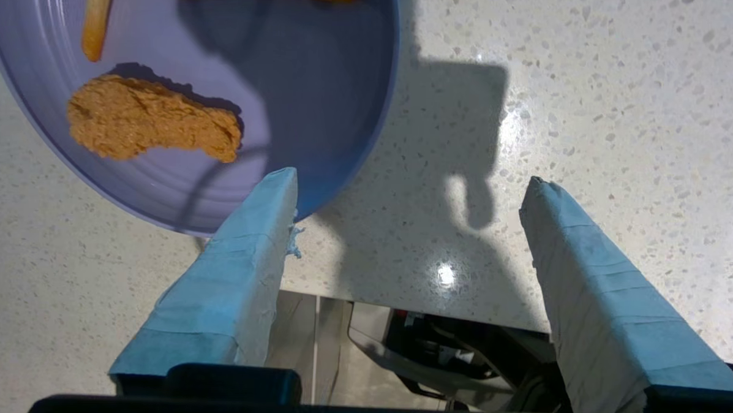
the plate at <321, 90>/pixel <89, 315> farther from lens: pixel <89, 315>
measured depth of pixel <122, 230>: 0.255 m
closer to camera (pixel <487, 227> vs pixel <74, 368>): pixel <487, 227>
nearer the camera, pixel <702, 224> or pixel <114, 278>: pixel <702, 224>
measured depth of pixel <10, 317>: 0.299 m
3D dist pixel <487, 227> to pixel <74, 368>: 0.331 m
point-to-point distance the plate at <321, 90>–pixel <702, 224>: 0.213 m
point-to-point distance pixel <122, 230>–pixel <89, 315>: 0.083 m
